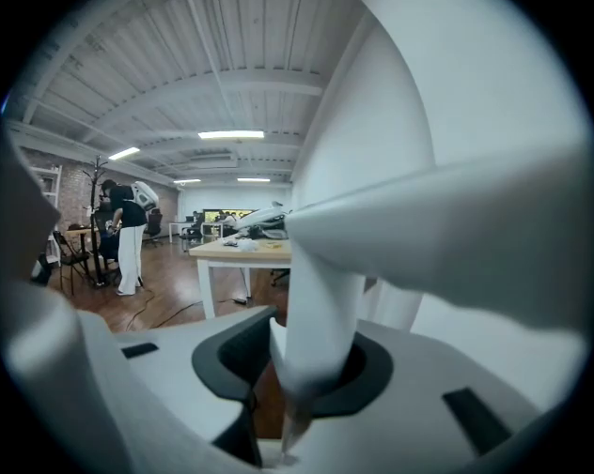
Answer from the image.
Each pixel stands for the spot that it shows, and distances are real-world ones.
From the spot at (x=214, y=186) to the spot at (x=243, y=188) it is 105 cm.
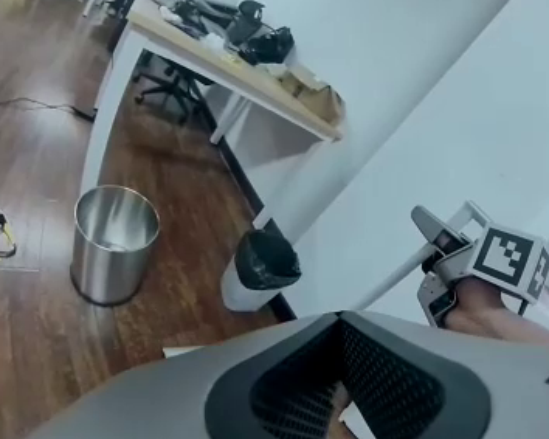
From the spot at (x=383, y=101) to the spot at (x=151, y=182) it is 125 cm.
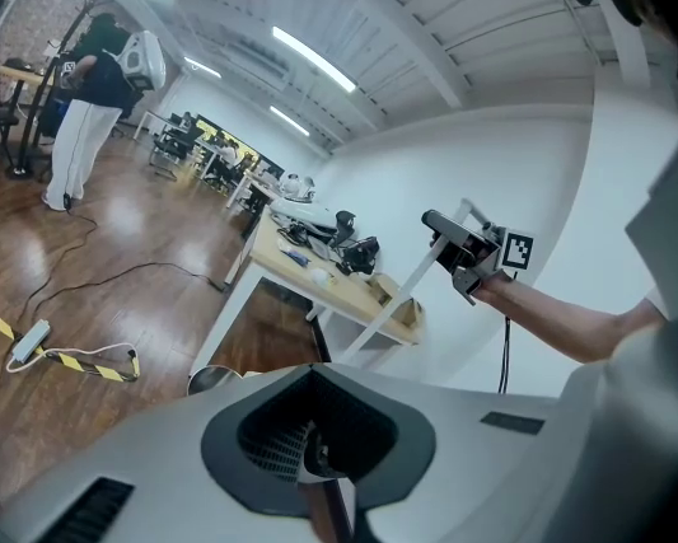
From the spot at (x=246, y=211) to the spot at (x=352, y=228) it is 261 cm.
